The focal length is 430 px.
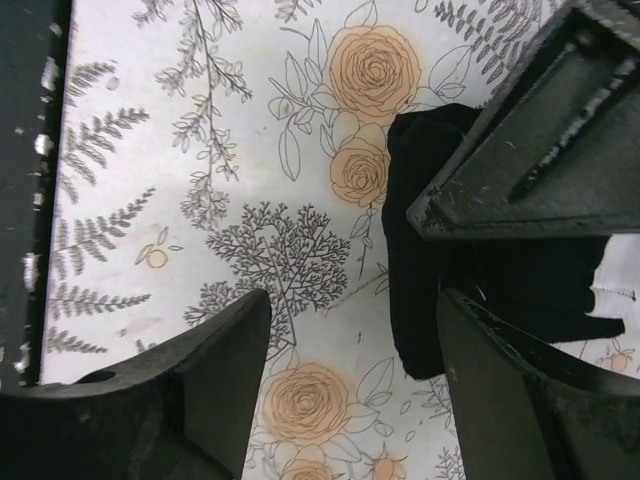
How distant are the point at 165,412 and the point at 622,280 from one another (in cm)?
21.8

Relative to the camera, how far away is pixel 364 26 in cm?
17.6

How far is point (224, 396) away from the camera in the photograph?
0.329ft

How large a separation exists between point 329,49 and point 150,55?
68 mm

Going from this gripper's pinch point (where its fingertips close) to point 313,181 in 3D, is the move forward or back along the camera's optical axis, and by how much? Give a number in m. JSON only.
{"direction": "forward", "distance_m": 0.034}

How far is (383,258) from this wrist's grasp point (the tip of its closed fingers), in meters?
0.05

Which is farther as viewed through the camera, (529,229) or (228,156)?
(228,156)

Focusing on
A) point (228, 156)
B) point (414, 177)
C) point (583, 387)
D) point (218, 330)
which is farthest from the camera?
point (228, 156)

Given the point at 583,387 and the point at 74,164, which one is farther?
the point at 74,164

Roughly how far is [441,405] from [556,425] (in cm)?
15.8

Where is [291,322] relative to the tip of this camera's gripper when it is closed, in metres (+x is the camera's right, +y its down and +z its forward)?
(-0.024, 0.016, 0.041)

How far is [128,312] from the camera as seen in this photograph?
181 millimetres

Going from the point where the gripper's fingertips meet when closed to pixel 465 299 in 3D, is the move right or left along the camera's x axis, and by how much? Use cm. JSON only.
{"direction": "right", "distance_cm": 3.2}

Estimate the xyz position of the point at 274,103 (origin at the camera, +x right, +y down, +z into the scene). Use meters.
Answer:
(-0.018, -0.055, 0.176)

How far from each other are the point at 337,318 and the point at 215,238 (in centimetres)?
6.2

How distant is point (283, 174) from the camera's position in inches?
7.10

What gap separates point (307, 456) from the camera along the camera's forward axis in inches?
7.84

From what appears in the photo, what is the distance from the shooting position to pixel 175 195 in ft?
0.58

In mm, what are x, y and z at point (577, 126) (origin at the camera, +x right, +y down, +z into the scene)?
(68, -30, 109)

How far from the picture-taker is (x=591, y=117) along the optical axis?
4.22 inches

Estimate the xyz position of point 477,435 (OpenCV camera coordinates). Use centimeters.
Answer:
(3.7, 4.6, 9.8)

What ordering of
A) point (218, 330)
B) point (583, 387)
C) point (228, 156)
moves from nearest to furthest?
point (583, 387) → point (218, 330) → point (228, 156)

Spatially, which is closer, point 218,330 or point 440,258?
point 218,330

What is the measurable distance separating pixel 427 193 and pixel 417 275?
1.30 inches

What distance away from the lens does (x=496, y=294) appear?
0.589 ft

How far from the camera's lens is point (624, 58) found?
9.9 cm

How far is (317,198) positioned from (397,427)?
115 mm
